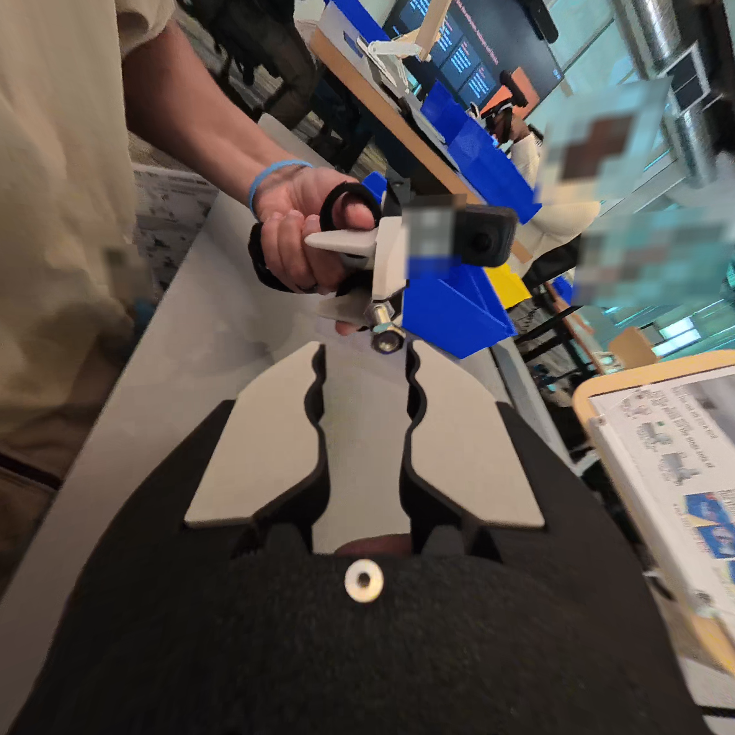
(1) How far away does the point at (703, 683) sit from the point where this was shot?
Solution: 1396 mm
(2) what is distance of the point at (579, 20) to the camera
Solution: 3649 mm
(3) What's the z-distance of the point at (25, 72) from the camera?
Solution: 146 mm
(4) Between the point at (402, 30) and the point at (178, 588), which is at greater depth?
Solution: The point at (402, 30)
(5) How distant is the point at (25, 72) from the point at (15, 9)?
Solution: 22 mm
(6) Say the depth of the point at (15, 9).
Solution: 136 mm
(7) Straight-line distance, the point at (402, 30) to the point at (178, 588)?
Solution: 4054 mm
